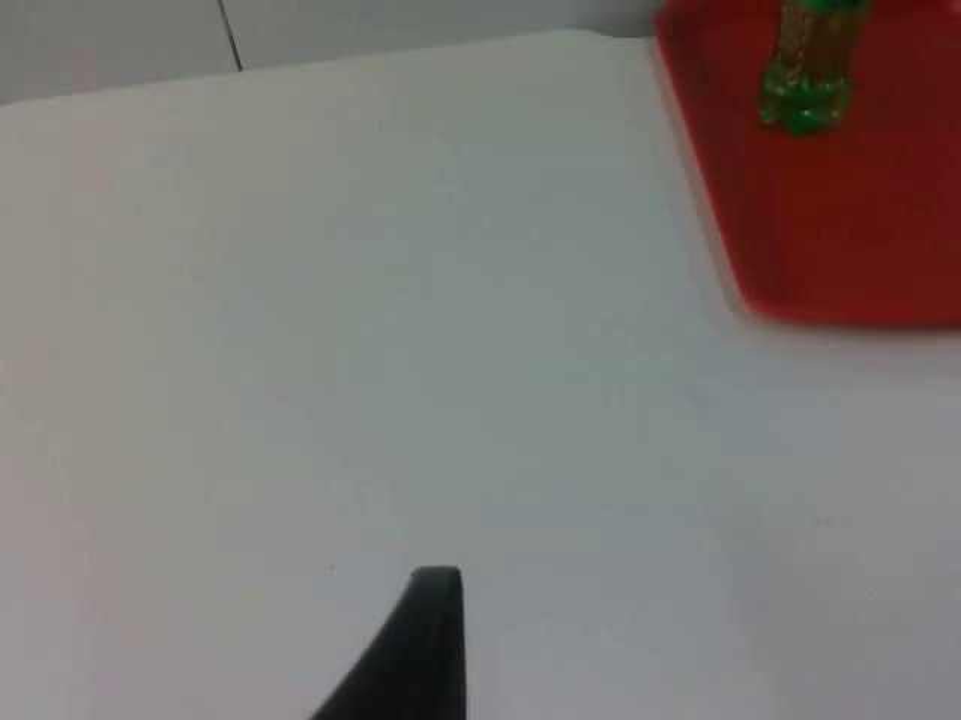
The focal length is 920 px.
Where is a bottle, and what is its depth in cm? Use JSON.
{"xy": [805, 81], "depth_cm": 61.2}
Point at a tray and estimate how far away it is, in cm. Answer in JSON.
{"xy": [838, 221], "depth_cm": 57.9}
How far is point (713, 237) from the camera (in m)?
0.577
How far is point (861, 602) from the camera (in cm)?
41.6
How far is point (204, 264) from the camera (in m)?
0.586
